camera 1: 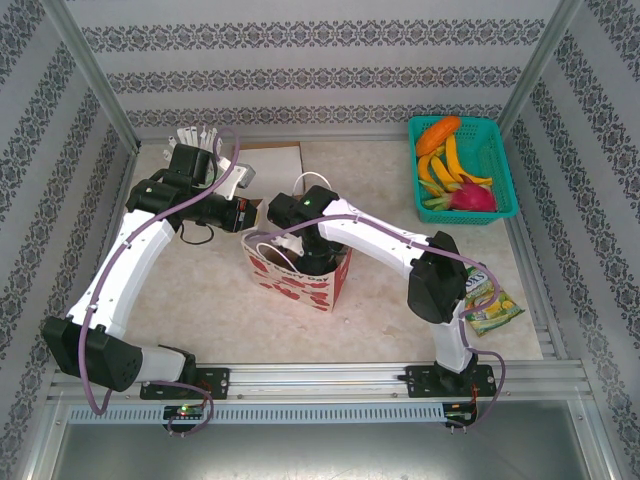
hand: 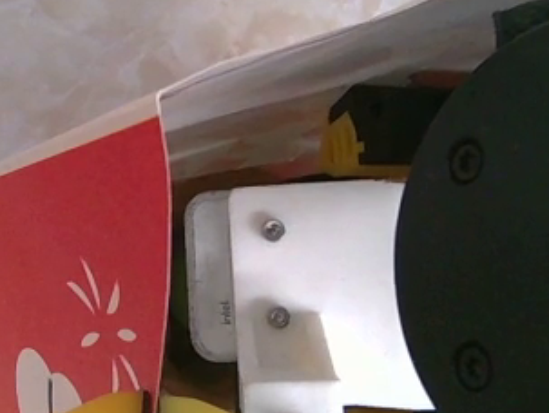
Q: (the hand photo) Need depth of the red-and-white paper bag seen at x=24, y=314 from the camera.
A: about 0.127m
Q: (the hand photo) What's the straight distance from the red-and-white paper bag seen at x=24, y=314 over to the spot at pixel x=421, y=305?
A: about 0.069m
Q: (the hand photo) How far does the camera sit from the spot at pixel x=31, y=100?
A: about 0.343m
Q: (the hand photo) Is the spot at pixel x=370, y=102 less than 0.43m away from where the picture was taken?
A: yes
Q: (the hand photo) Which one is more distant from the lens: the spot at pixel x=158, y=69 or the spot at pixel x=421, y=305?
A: the spot at pixel x=158, y=69
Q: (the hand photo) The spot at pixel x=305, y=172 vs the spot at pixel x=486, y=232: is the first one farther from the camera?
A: yes
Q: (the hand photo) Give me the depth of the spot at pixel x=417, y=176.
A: about 0.112m
